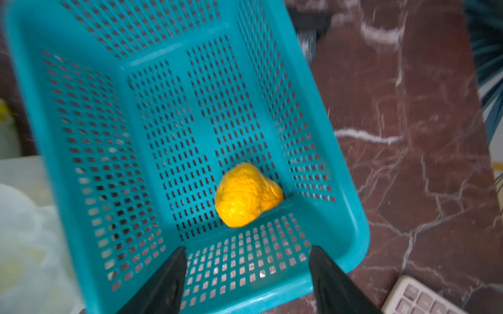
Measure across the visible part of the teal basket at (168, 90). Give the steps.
Physical span: about 26.0 cm
Opposite edges: (52, 181), (321, 99)
Span in the image = sqrt((321 - 52)^2 + (181 - 99)^2) = 281 px
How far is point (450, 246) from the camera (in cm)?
25.3
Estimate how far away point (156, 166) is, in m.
0.27
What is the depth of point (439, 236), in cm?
25.4
